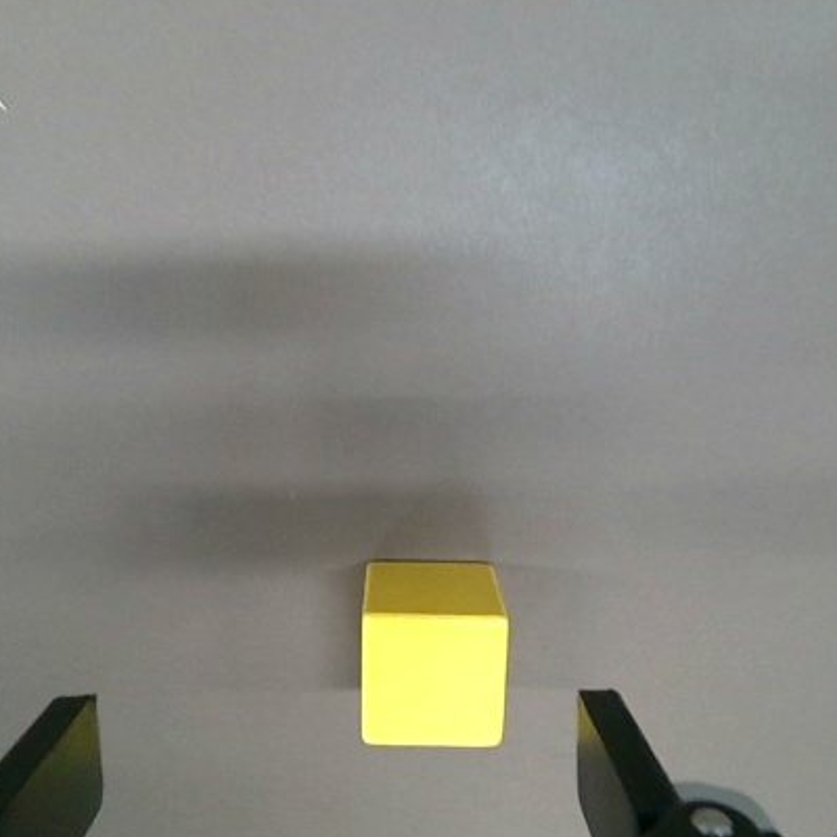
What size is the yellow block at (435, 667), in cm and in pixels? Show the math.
True size ~ 6.4 cm
Opposite edges: (435, 563), (435, 745)
Apparent size = 745 - 563 = 182 px
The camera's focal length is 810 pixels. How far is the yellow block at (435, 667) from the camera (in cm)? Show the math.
Depth = focal length * true size / apparent size = 810 * 6.4 / 182 = 28.5 cm
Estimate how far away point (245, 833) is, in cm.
34.2
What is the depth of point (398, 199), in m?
0.29
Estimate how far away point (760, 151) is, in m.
0.28
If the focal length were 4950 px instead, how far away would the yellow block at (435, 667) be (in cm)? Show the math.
Depth = focal length * true size / apparent size = 4950 * 6.4 / 182 = 174.1 cm
